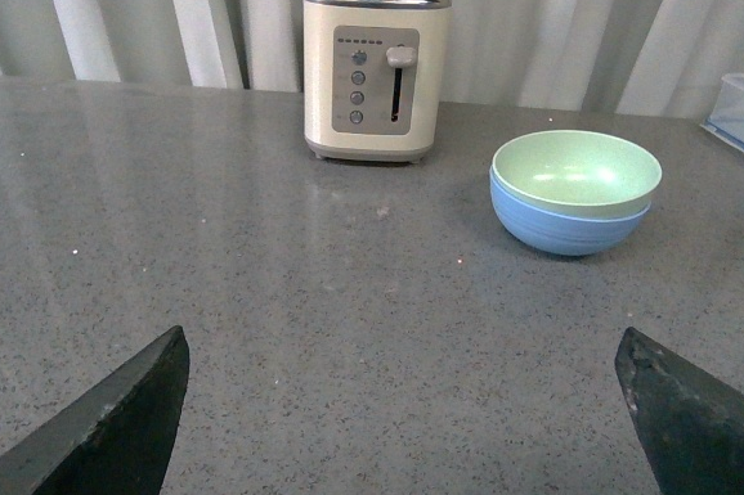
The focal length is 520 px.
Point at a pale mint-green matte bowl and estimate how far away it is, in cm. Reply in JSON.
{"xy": [591, 175], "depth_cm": 49.7}
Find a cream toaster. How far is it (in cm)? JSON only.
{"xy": [377, 23], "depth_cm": 49.5}
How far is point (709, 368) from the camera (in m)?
0.346
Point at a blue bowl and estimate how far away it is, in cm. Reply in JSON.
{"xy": [548, 230], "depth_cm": 41.6}
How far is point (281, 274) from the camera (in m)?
0.416
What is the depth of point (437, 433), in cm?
29.4
